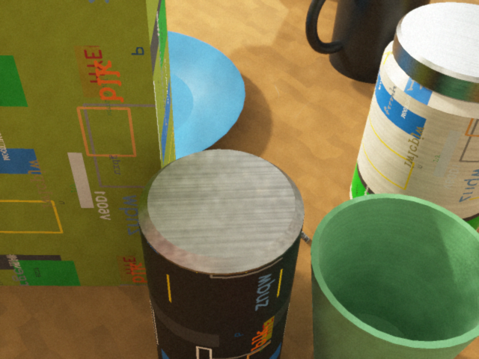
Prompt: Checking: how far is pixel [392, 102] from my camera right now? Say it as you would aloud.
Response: Thirty centimetres

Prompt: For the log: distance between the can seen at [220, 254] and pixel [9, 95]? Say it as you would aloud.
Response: Eleven centimetres

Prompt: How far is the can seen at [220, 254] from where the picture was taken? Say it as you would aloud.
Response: Twenty centimetres

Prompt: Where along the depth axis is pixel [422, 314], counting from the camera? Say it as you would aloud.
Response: Twenty-nine centimetres

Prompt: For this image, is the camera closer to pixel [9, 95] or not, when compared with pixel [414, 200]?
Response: Yep

